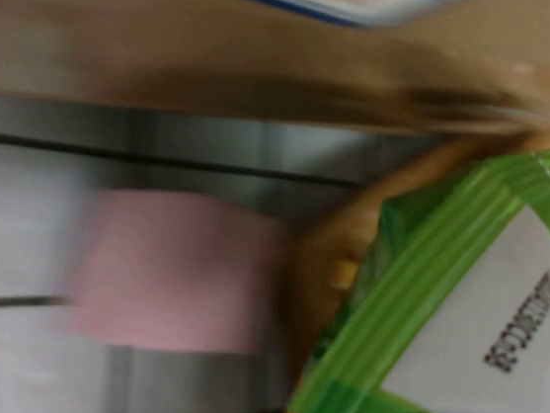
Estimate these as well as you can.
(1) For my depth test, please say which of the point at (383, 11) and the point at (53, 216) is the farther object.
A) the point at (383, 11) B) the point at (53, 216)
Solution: B) the point at (53, 216)
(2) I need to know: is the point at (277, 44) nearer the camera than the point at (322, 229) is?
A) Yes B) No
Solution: A) Yes
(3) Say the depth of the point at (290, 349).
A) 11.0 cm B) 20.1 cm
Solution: B) 20.1 cm
